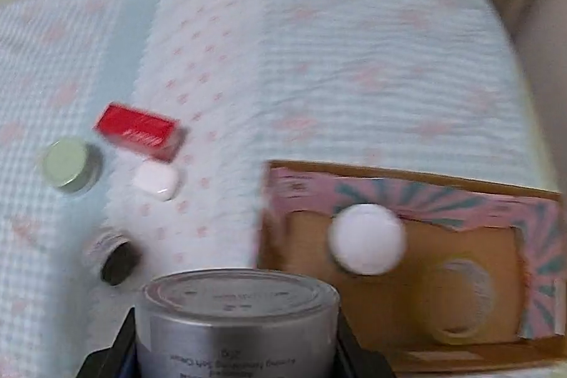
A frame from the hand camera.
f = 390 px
Which way, left or right, should the silver-lidded jar located at [235, 343] be dragged across the image to reach the small dark-capped jar located at [113, 259]? Left.
does moving the silver-lidded jar located at [235, 343] to the small dark-capped jar located at [113, 259] mean bringing it closer to the camera or farther from the camera? Farther.
Hey, quick question: would the small dark-capped jar located at [113, 259] be too wide for the gripper if the fingers open to 3 centimeters? Yes.
